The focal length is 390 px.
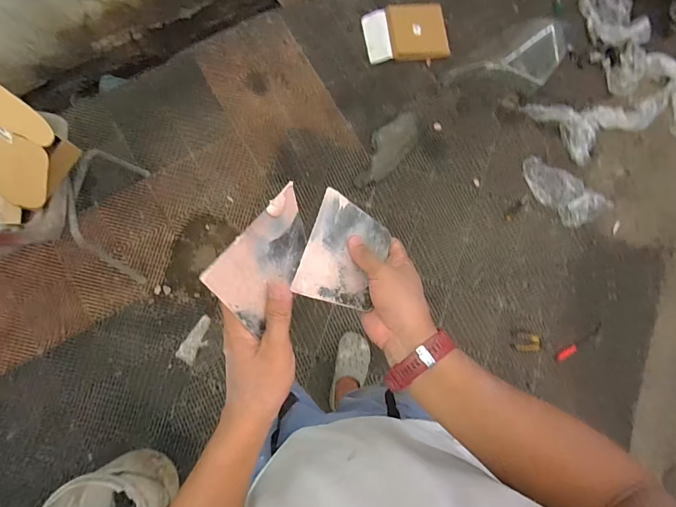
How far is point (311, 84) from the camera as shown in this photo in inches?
64.16

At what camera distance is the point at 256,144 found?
5.198ft

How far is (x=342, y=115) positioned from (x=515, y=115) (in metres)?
0.723

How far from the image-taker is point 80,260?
1.452 m

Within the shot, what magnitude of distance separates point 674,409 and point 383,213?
4.594 feet

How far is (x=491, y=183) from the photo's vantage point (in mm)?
1576

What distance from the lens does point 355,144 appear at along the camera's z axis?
158.6cm

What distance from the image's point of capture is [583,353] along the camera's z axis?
4.855 feet

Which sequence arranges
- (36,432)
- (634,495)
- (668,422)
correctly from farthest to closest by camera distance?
1. (668,422)
2. (36,432)
3. (634,495)

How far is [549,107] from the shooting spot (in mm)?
1617

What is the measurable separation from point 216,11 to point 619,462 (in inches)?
78.03

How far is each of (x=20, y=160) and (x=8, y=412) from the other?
38.50 inches

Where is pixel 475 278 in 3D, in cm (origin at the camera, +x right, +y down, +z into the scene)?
(53.5, 9.5, 151.6)

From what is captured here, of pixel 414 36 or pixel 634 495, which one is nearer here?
pixel 634 495

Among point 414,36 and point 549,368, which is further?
point 414,36

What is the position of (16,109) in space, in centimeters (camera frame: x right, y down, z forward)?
(-73.0, -32.9, 91.0)

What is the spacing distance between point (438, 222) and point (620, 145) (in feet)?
2.888

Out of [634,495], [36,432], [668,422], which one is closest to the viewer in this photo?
[634,495]

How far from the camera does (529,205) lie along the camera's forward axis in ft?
5.151

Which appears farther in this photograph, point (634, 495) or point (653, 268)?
point (653, 268)

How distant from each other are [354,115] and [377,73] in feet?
0.668

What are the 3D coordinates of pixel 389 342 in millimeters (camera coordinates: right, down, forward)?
(55, 93, 410)

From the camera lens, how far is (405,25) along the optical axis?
1626mm
